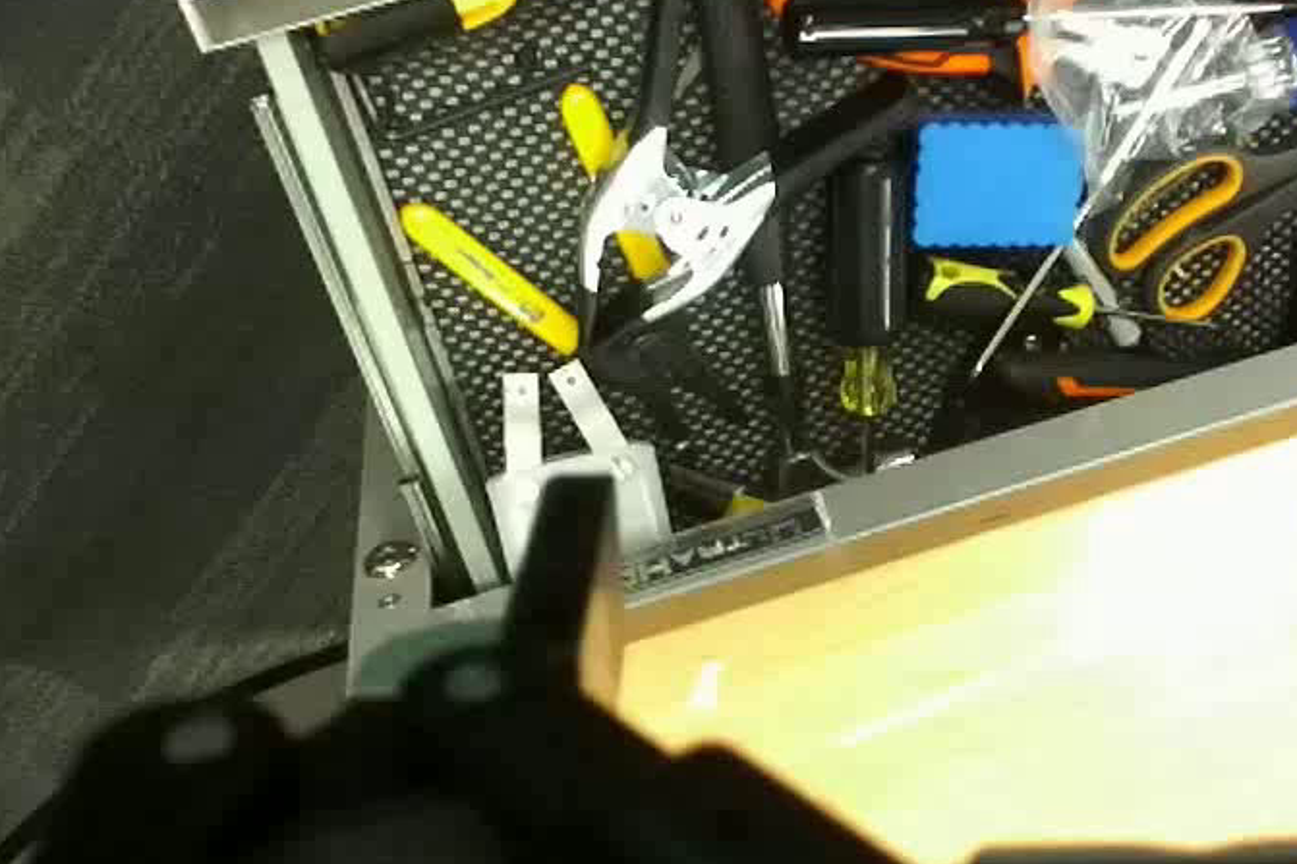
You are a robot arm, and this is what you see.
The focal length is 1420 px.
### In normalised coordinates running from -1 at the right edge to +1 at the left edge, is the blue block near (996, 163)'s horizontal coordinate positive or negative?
negative

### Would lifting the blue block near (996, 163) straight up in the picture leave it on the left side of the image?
no

